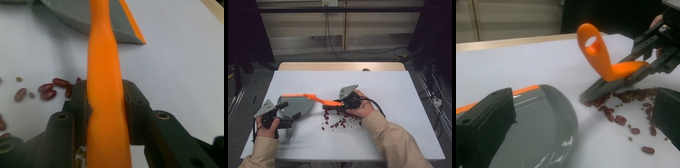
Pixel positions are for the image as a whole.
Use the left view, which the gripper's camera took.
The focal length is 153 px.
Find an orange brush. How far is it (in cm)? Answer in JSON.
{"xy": [103, 87], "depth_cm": 8.5}
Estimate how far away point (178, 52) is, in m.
0.221
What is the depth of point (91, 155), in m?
0.073
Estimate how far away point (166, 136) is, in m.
0.056
